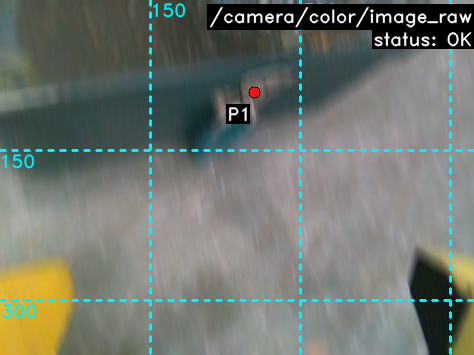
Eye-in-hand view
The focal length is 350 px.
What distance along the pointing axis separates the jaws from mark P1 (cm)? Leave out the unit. 4.7
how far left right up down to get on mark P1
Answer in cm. 0.4 to the right, then 3.5 up
